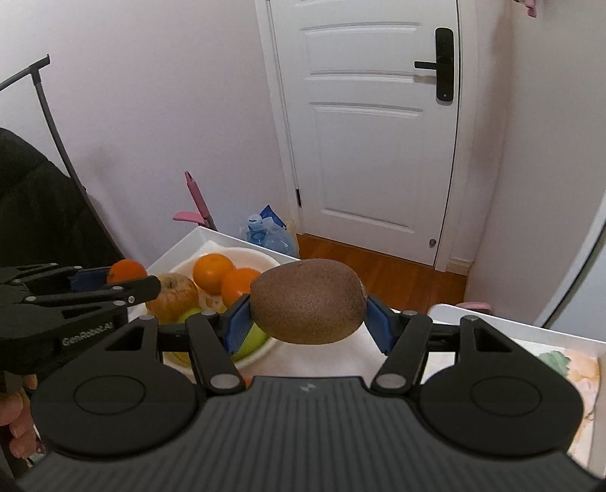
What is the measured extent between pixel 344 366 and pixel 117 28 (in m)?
0.972

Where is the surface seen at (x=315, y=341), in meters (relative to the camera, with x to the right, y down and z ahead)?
(0.004, 0.047, 0.118)

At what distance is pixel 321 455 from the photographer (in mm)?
37

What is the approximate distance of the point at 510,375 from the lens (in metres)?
0.049

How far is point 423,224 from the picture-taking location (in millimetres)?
1236

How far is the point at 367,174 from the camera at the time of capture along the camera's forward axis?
122.8 centimetres

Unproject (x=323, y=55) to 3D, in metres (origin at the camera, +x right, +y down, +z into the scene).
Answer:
(0.065, -0.726, 0.977)

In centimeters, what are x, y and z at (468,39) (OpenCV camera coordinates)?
(54.0, -65.7, 66.1)

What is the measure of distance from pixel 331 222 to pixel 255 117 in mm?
684

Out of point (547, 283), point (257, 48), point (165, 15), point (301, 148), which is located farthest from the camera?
point (301, 148)

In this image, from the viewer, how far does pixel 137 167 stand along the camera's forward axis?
0.745 metres

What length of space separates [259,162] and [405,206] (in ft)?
2.294

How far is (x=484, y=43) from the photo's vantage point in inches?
25.21

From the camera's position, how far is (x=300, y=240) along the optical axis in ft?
5.431

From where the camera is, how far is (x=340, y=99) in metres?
1.068

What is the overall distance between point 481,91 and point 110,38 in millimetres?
1198

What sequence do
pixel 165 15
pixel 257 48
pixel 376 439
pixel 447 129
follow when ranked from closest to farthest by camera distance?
pixel 376 439 < pixel 165 15 < pixel 447 129 < pixel 257 48

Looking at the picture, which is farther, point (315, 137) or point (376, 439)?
point (315, 137)

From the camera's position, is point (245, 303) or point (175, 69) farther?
point (175, 69)

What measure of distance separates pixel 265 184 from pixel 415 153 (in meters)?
0.713

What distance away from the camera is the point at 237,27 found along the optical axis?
0.889 meters

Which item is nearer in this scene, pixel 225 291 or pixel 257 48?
pixel 225 291

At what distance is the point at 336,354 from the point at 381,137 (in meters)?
0.992
